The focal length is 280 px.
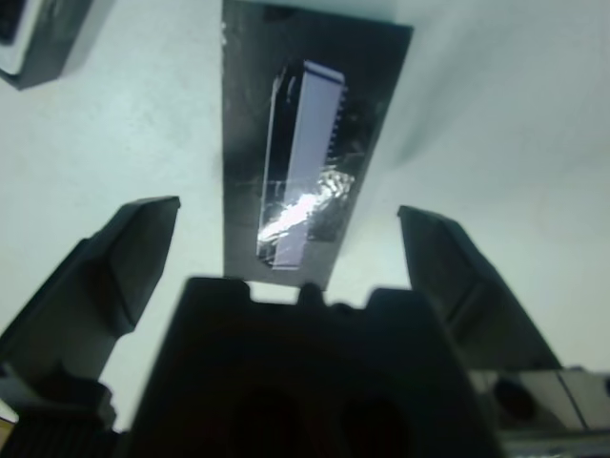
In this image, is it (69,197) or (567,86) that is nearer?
(567,86)

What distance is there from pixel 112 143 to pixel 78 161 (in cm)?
2.4

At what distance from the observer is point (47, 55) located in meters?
0.104

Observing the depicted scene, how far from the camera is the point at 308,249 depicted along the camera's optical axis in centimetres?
13.7

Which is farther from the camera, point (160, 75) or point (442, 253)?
point (160, 75)

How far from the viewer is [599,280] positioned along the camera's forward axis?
0.160 m

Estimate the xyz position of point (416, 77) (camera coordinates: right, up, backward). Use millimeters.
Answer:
(47, 57, -104)

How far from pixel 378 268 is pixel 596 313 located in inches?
6.07

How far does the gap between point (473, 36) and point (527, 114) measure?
0.130 ft

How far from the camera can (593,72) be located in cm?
9.8

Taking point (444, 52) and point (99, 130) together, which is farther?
point (99, 130)

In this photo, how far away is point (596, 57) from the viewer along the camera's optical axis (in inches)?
3.74

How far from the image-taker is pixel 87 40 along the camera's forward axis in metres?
0.109

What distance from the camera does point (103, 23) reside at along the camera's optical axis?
10.5 centimetres

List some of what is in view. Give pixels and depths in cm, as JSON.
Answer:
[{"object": "lid", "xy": [307, 134], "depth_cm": 10.4}]

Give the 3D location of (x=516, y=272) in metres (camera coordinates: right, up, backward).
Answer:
(0.129, -0.024, -0.160)

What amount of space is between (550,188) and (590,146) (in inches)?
0.87

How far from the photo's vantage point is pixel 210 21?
0.338 ft
